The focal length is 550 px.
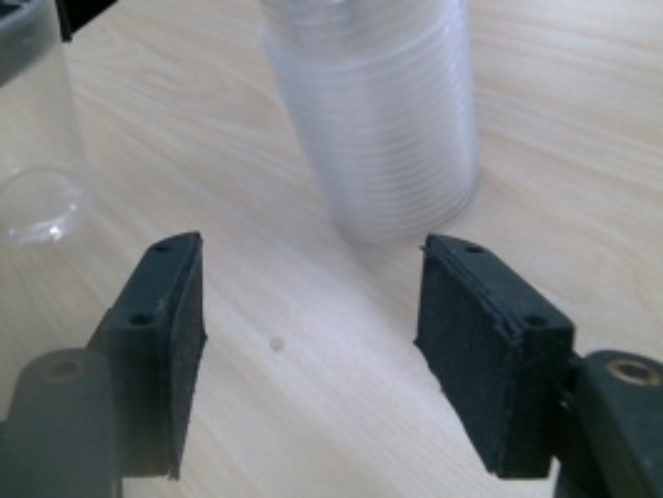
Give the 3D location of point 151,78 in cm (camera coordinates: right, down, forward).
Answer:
(-13.4, -12.7, 39.0)

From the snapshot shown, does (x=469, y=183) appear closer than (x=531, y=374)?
No

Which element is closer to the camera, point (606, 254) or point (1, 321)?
point (606, 254)

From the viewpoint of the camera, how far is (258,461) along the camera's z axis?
7.75 inches

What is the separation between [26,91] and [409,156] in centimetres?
13.3

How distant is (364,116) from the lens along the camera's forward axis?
18.9cm

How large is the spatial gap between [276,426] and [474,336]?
0.445ft

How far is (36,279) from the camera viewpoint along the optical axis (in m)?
0.290

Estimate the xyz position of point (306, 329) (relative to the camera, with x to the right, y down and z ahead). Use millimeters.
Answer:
(-11, 33, 226)

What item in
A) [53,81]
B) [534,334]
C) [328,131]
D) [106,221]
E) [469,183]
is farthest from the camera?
[106,221]

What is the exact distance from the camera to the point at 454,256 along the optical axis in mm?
96

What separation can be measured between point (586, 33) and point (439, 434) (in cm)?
21.8

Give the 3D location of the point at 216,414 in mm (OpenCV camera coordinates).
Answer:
(-46, 66, 213)

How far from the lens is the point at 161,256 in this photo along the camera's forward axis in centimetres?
9.0

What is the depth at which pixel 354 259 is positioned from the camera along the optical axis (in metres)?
0.241

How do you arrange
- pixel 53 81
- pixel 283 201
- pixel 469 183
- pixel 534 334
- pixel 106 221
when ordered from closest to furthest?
pixel 534 334 → pixel 53 81 → pixel 469 183 → pixel 283 201 → pixel 106 221

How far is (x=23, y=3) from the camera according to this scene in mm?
173

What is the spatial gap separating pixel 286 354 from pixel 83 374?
0.161 meters

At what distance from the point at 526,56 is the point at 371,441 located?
0.211m

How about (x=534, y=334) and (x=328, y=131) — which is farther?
(x=328, y=131)

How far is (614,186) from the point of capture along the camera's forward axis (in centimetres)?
23.0

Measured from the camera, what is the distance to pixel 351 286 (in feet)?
0.764

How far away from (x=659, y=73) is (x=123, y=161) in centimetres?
28.9
